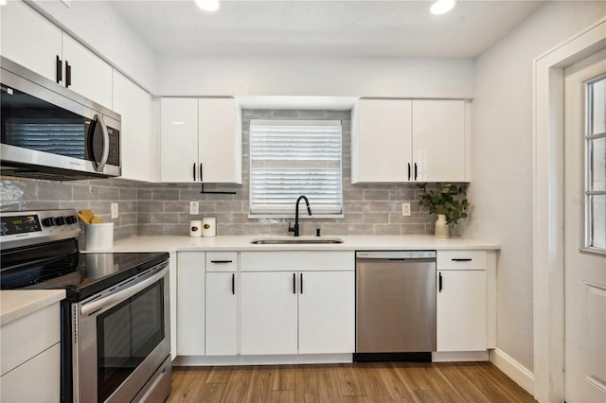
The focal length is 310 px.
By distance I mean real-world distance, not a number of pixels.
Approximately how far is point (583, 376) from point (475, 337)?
2.13 ft

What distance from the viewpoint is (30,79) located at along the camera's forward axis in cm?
122

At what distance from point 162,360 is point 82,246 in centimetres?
93

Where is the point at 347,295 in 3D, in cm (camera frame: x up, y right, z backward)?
(-69, 33, -226)

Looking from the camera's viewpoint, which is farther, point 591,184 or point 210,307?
point 210,307

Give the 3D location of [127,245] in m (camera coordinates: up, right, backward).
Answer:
(-0.32, -1.28, -2.25)

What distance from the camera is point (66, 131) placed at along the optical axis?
1.41m

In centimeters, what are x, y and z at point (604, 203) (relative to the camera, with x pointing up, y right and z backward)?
(-1, 158, -162)

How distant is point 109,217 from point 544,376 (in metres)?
3.16

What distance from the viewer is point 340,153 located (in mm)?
2980

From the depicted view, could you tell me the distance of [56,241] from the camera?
1.73 m

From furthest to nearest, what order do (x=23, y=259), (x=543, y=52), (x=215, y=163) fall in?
1. (x=215, y=163)
2. (x=543, y=52)
3. (x=23, y=259)

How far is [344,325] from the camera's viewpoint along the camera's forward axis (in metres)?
2.26

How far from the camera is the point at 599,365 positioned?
1.64 m

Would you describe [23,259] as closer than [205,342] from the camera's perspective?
Yes

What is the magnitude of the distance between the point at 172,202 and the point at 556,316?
298cm

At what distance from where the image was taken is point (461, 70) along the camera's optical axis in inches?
102

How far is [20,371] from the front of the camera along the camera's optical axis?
947 mm

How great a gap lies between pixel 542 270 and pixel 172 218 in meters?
2.85

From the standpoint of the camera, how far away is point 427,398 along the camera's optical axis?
1916 millimetres

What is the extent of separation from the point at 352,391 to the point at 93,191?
2251 mm

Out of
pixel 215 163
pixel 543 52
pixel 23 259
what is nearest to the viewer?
pixel 23 259

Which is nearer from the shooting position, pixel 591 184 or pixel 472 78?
pixel 591 184
